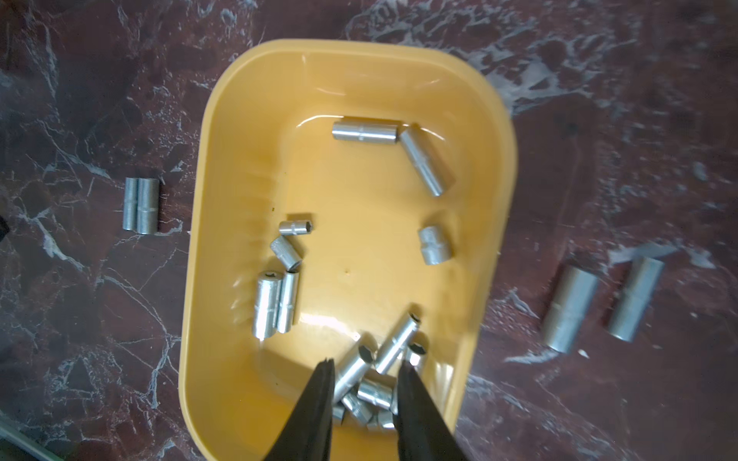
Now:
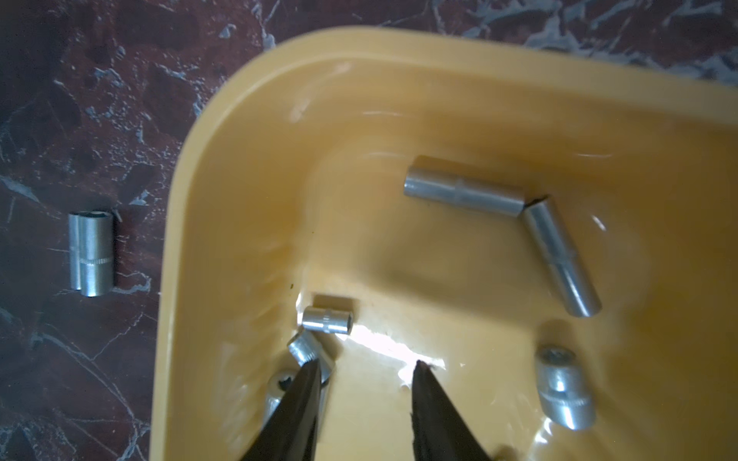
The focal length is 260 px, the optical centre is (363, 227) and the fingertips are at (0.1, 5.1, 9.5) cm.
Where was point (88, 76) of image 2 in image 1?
[148, 92]
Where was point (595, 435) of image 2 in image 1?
[451, 270]
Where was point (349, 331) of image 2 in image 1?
[308, 231]
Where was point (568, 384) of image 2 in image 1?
[431, 236]
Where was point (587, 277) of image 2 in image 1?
[436, 170]
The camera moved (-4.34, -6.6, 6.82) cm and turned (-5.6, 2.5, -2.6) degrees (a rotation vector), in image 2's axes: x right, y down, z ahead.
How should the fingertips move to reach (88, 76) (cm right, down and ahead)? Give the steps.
In image 1: (148, 92)
Lens distortion: small, but non-square pixels can throw off triangulation
Depth by eye ≈ 15.0 cm
Right of the camera ≈ -16.0 cm
Down from the camera ≈ -8.1 cm
Offset = (right, down, depth) - fingertips = (-16.0, -8.1, 15.0) - (0.1, 5.1, 9.5) = (-16.1, -13.2, 5.5) cm
Between the fingers? no
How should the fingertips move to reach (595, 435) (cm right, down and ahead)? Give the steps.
In image 1: (451, 270)
Lens distortion: small
Corrected for the turn = (451, 270) rotated by (5.6, -2.5, 2.6) degrees = (436, 247)
Parallax in y = 247 - 435 = -188 px
Pixels from centre = 247 - 227 = 20 px
Depth = (focal length × move down - pixels from centre × move ahead) / parallax = (260 × (-6.6) - 20 × 6.82) / (-188) = (-1716 - 136.4) / (-188) = -1852.4 / (-188) = 9.9 cm
Right of the camera ≈ 8.9 cm
Down from the camera ≈ 7.5 cm
Offset = (right, down, depth) - fingertips = (8.9, 7.5, 9.9) - (0.1, 5.1, 9.5) = (8.8, 2.4, 0.4) cm
Between the fingers? no
